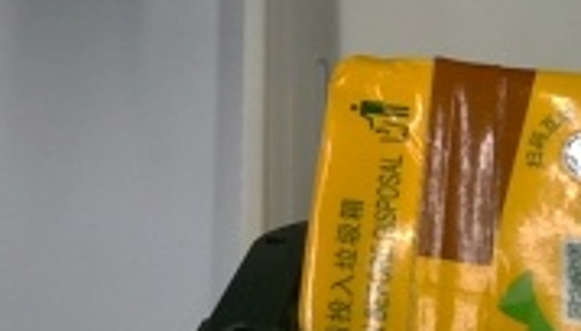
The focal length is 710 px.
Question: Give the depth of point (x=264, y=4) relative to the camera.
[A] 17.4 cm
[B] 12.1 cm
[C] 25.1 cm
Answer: A

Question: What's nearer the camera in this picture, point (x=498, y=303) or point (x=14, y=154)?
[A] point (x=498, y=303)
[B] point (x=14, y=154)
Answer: A

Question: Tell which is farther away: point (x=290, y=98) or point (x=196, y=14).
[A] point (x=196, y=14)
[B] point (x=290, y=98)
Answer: A

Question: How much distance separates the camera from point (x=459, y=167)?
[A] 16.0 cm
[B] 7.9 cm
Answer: B

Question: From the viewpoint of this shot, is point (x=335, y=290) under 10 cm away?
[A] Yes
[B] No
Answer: A

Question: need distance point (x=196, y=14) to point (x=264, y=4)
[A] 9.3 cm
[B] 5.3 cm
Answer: B

